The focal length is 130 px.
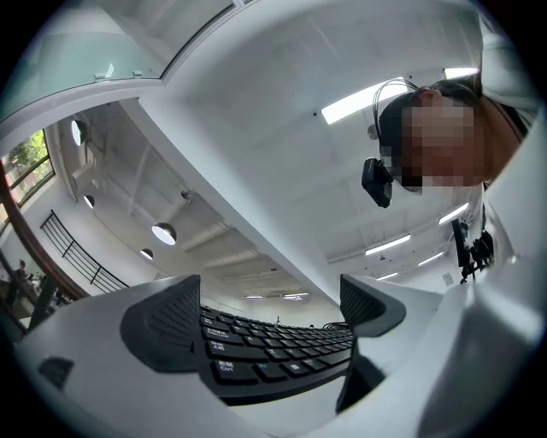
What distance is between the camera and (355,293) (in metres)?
0.082

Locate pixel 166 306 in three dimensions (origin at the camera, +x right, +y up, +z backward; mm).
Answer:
(-61, -52, -53)

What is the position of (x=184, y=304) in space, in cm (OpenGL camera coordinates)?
(-6.2, -6.2, -6.9)

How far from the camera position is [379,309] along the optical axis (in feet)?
0.185

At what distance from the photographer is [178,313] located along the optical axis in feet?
0.202

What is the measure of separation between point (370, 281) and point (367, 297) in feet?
0.056

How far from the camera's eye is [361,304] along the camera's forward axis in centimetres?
7.3

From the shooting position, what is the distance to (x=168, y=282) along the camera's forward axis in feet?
0.228

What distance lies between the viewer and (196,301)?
0.085 m

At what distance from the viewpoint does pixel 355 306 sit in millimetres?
79

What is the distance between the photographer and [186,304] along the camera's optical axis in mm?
72
